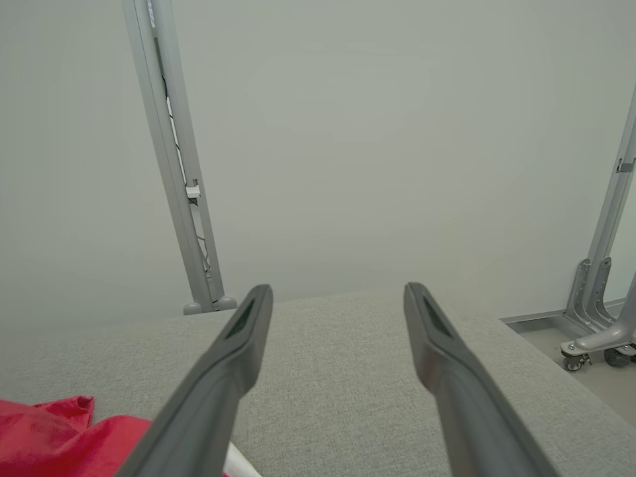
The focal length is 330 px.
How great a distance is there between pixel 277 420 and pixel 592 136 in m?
0.90

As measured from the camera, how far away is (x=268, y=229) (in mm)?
710

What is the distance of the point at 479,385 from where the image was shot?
6.9 cm

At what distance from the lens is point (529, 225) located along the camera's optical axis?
0.79m

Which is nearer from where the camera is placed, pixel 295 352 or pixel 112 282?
pixel 295 352

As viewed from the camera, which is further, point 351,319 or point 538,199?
point 538,199

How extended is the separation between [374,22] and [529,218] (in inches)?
22.64

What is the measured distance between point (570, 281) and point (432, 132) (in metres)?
0.61

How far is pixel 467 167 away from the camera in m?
0.71

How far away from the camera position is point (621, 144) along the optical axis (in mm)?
736

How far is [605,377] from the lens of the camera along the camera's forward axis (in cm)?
73.8

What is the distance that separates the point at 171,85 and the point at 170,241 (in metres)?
0.29

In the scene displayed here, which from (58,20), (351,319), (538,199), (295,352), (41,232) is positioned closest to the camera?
(295,352)

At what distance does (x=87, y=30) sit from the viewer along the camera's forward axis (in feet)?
1.74

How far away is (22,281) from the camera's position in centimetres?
64.7

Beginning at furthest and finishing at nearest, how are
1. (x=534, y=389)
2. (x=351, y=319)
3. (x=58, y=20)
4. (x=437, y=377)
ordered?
(x=58, y=20)
(x=351, y=319)
(x=534, y=389)
(x=437, y=377)

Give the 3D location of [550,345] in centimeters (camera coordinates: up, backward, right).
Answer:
(-28.3, -83.1, 61.3)

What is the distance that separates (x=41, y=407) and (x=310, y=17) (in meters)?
0.65

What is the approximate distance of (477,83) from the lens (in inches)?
25.60

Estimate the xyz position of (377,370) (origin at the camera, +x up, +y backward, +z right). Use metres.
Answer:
(-0.130, -0.320, 0.058)

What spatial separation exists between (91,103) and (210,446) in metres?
0.68

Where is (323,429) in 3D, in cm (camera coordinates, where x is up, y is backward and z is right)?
(-15.2, -26.0, 0.5)
